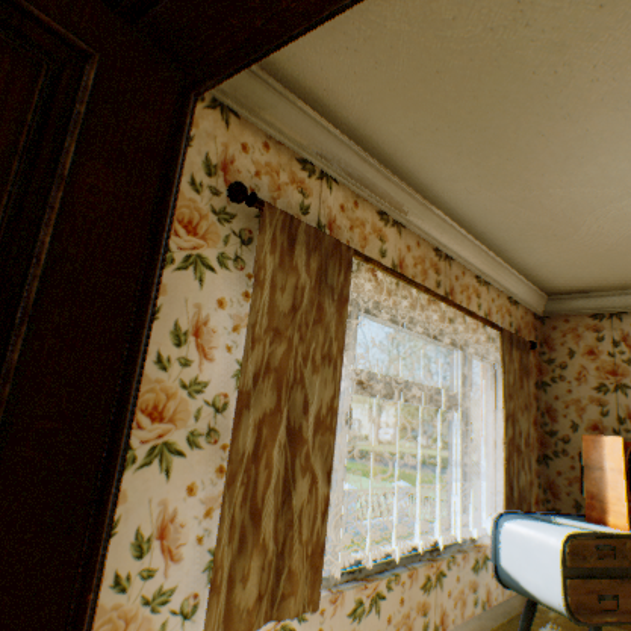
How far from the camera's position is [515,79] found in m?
2.27

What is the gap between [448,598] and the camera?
3.70 m

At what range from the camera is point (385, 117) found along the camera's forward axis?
2675 mm

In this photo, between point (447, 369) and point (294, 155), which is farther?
point (447, 369)

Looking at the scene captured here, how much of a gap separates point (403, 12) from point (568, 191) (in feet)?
6.44

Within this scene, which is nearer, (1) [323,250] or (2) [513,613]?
(1) [323,250]

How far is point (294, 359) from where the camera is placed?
2469 millimetres

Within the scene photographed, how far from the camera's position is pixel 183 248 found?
6.98 feet

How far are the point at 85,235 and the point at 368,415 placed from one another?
7037 centimetres

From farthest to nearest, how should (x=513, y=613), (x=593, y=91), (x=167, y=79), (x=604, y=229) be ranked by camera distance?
1. (x=513, y=613)
2. (x=604, y=229)
3. (x=593, y=91)
4. (x=167, y=79)

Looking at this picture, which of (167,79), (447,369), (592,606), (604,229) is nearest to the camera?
(167,79)

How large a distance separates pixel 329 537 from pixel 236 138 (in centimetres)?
226

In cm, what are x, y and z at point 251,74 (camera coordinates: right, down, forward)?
(-32, -121, 234)

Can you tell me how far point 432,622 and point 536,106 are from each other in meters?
3.39

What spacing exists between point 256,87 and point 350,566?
2774mm

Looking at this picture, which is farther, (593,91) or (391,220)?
(391,220)

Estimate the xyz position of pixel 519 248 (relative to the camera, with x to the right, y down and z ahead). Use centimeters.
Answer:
(189, -63, 441)

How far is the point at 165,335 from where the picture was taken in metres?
2.04

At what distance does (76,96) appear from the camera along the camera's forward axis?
2.82 ft

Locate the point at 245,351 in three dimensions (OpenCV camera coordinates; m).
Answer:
(-0.31, 0.15, 2.22)

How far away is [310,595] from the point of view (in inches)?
96.9

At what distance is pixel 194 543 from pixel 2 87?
188 centimetres

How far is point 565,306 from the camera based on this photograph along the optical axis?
563cm
